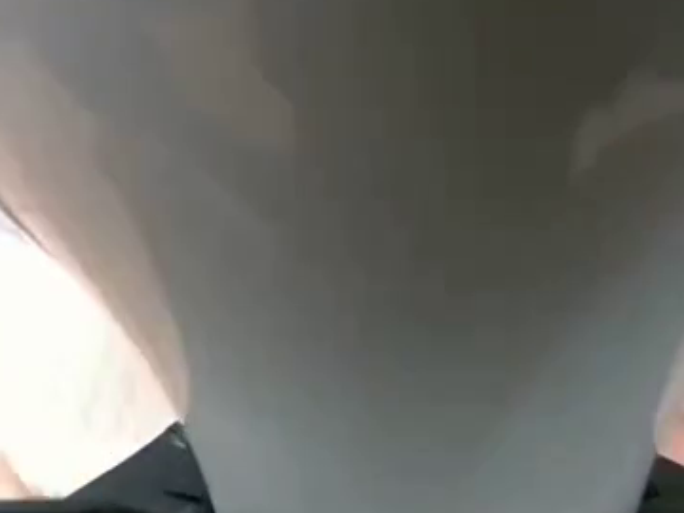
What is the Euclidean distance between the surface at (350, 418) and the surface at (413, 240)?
1.7 centimeters.
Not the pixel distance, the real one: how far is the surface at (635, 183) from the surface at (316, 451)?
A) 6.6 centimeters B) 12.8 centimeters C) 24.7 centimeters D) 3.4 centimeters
D) 3.4 centimeters
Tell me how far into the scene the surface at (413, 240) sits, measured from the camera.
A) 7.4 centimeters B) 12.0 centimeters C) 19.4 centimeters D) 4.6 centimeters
D) 4.6 centimeters
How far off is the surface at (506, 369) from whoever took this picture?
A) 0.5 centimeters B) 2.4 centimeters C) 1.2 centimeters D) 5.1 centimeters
D) 5.1 centimeters
